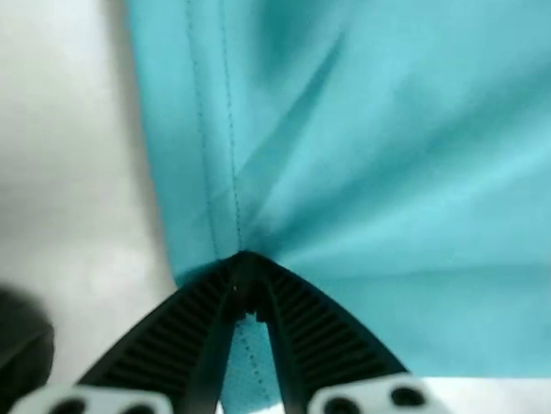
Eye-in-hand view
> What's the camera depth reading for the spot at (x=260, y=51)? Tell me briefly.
Roughly 11.3 centimetres.
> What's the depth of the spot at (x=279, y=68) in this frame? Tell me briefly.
Roughly 11.6 centimetres.
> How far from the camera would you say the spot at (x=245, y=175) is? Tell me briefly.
The camera is 12.8 centimetres from the spot at (x=245, y=175).
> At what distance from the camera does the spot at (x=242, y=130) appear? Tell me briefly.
About 12.2 centimetres from the camera.
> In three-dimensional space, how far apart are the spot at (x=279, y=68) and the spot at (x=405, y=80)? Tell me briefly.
3.8 centimetres or so.
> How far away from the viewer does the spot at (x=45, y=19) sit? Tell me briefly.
Looks like 10.9 centimetres.
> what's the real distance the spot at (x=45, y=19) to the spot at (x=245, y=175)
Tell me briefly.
The distance is about 6.8 centimetres.
